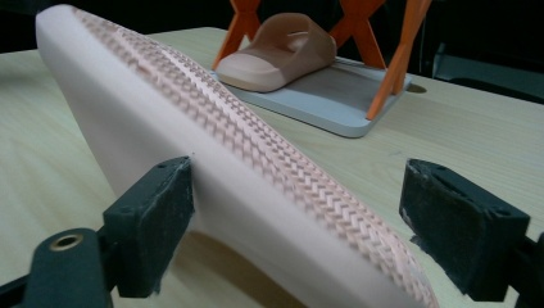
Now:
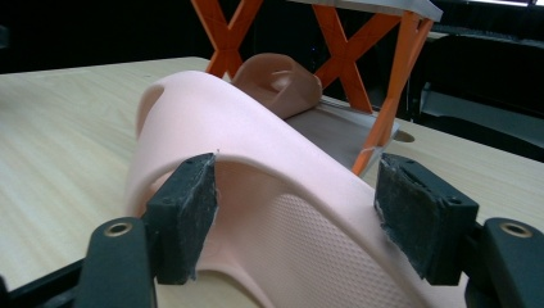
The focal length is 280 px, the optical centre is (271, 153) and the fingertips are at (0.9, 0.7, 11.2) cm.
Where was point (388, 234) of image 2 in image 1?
[403, 107]
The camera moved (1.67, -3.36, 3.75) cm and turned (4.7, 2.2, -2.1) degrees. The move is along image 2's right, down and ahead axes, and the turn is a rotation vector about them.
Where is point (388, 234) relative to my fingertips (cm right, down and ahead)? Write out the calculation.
In image 1: (403, 107)
Lens distortion: small
With the camera's turn undone = (403, 107) rotated by (-4.7, -2.2, 2.1) degrees = (390, 135)
Parallax in y = 135 - 234 = -99 px
Pixels from centre = 135 - 153 = -18 px
Depth = (focal length * move down - pixels from centre * move ahead) / parallax = (280 * (-3.36) - (-18) * 3.75) / (-99) = (-940.8 - (-67.5)) / (-99) = -873.3 / (-99) = 8.8 cm
Right of the camera = (x - centre x) * depth / focal length = (388 - 271) * 8.8 / 280 = 3.7 cm
Down from the camera = (y - centre y) * depth / focal length = (234 - 153) * 8.8 / 280 = 2.5 cm
Offset = (right, down, depth) - fingertips = (3.7, 2.5, 8.8) - (0.9, 0.7, 11.2) = (2.8, 1.8, -2.4) cm
If I closed now, would that point be between the fingertips? maybe
